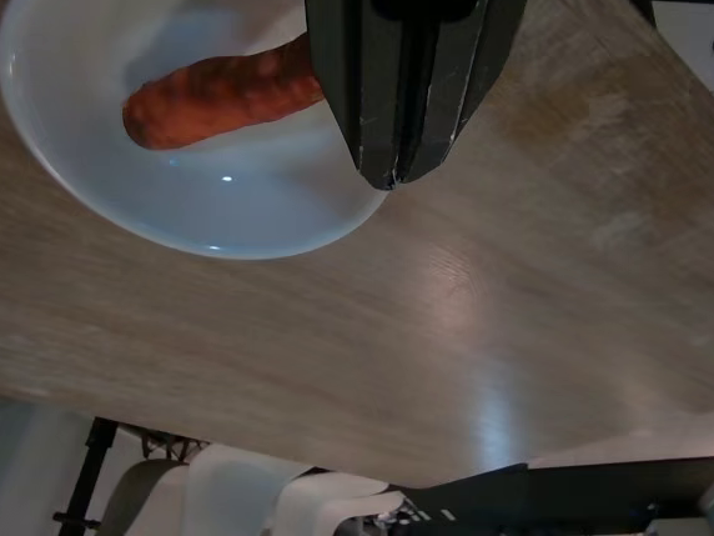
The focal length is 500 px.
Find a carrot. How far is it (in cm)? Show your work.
Position in the image: (217, 95)
Opposite edges: (209, 59), (229, 130)
Size in the image = √((229 - 209)² + (130 - 59)²) = 74 px
True size ≈ 2.7 cm
Depth = focal length × true size / size in the image = 500 × 2.7 / 74 = 18.2 cm
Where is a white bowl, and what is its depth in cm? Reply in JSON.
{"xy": [197, 201], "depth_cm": 24.8}
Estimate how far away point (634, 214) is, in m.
0.30
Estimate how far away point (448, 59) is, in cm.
6.9
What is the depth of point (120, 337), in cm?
43.7
